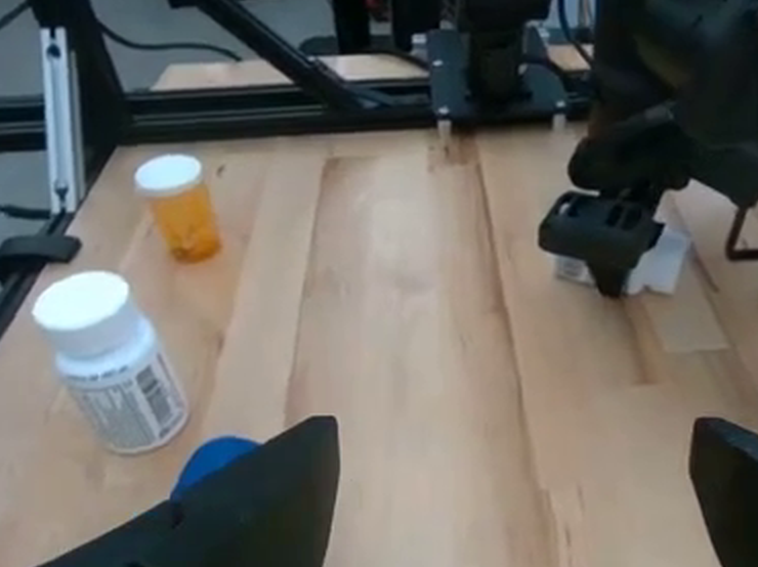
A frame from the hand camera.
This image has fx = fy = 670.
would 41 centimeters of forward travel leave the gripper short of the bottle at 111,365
nope
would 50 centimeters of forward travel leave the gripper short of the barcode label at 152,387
nope
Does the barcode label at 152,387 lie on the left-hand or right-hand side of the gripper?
For the barcode label at 152,387, it's left.
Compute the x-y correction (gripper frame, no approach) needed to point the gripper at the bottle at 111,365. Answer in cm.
To line the gripper up with the bottle at 111,365 in its own frame, it should move 18.0 centimeters to the left and 7.3 centimeters down.
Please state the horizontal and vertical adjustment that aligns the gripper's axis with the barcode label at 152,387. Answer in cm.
Move the gripper 17.0 centimeters to the left and 9.3 centimeters down.
